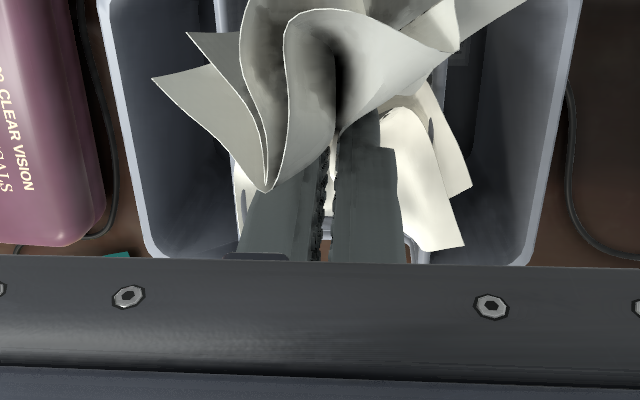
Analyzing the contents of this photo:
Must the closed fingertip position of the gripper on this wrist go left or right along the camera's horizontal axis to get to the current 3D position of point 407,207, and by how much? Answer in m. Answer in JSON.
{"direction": "right", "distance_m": 0.027}

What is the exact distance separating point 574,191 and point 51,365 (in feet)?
0.833

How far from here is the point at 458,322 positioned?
2.70 inches

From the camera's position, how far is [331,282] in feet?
0.247

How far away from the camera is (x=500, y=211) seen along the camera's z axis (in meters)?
0.208

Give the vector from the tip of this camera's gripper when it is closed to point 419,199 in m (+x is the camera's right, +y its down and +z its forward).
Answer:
(0.030, 0.022, 0.019)

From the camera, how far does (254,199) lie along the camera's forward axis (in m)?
0.115

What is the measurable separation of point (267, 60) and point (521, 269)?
6.5cm

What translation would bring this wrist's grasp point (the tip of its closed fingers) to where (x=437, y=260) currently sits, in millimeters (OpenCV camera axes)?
(39, 45, 33)

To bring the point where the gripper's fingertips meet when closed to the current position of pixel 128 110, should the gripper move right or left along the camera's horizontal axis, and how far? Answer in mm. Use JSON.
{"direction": "left", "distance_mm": 69}

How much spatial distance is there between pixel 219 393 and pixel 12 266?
4.2cm

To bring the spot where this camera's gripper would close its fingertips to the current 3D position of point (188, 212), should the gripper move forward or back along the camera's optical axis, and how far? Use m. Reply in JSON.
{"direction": "forward", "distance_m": 0.059}

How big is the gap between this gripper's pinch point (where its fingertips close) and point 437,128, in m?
0.033

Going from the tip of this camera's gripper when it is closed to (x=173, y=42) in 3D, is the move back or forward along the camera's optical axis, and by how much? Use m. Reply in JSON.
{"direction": "forward", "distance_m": 0.044}

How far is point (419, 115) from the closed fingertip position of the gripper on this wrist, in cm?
3.1

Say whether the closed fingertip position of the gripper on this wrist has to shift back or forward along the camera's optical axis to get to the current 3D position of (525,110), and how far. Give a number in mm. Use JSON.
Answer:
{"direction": "forward", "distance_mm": 20}

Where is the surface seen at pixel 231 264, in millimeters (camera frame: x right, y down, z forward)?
(-13, 10, 79)

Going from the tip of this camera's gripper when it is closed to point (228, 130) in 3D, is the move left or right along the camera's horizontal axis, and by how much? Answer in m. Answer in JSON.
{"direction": "left", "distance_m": 0.023}

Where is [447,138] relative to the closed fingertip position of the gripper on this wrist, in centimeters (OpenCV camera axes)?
(3.5, 0.3, 0.1)

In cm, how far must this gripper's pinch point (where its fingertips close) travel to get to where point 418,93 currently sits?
3.0
